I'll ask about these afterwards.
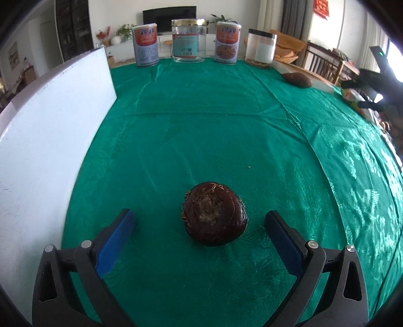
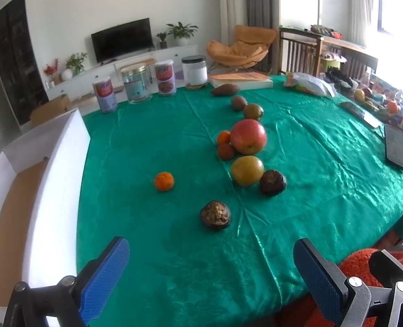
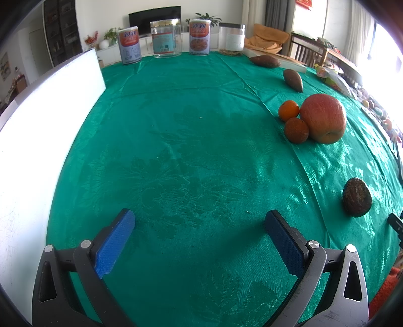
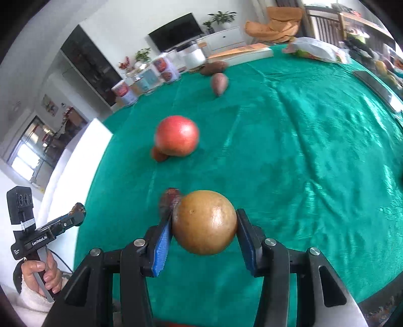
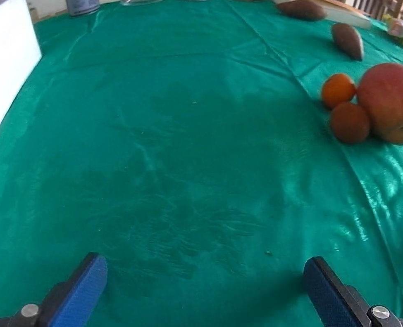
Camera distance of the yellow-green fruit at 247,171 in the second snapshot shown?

Roughly 285 mm.

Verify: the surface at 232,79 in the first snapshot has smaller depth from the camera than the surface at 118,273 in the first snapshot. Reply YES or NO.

NO.

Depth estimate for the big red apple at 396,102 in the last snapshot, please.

Maybe 136 mm.

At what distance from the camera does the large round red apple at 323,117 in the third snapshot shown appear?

126 mm from the camera.

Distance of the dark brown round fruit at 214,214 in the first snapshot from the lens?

Around 91 mm.

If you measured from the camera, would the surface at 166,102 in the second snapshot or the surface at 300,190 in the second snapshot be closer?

The surface at 300,190 in the second snapshot is nearer the lens.

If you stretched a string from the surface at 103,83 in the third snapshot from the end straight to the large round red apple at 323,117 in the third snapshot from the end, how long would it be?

Approximately 370 mm.

